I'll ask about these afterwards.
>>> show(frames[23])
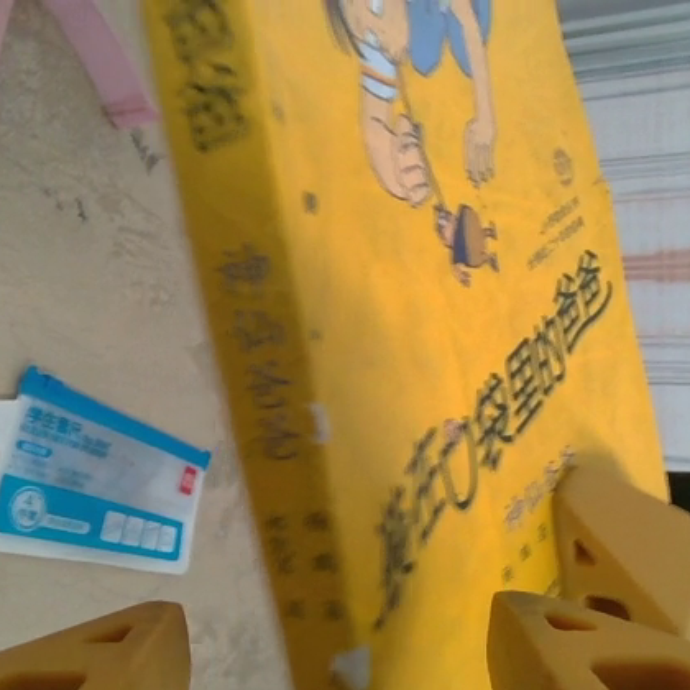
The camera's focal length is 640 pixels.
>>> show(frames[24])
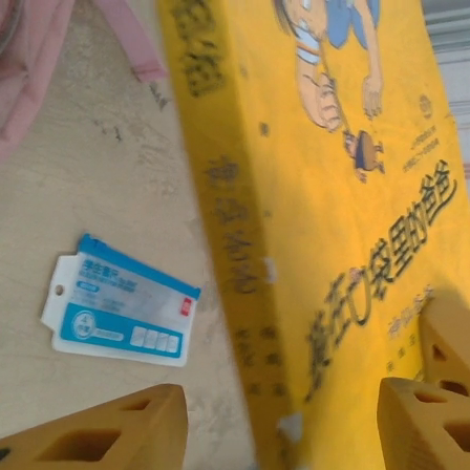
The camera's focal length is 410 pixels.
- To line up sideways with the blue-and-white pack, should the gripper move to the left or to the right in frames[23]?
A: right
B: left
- B
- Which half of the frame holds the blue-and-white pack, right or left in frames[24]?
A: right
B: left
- B
